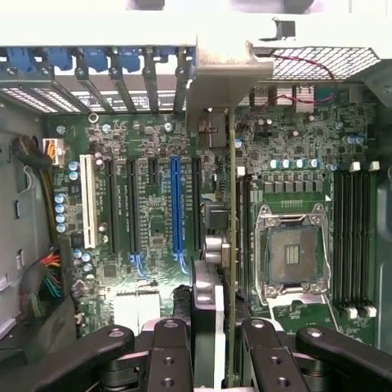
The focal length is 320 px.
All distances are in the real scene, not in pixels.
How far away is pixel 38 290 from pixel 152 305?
0.361 ft

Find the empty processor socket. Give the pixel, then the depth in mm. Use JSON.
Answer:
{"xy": [291, 254], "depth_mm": 325}

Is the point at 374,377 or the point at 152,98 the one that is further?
the point at 152,98

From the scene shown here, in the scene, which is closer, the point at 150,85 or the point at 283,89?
the point at 150,85

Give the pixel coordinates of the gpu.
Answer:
[233,163]

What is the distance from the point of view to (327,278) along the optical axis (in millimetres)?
329

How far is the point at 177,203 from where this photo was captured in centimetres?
30.5

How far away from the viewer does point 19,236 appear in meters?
0.247

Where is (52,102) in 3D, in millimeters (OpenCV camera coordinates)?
(-112, -73, 248)

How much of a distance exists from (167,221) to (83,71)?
6.34 inches

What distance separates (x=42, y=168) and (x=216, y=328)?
0.201m

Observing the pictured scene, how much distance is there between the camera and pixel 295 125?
1.047 feet

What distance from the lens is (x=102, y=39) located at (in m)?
0.155

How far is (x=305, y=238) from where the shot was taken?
1.064ft

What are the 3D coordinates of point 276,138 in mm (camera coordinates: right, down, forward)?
(79, -57, 318)

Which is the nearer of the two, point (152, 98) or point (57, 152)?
point (152, 98)

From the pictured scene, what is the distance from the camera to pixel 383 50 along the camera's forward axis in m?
0.183

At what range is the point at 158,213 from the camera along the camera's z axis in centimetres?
31.1

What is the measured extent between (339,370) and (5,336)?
8.27 inches
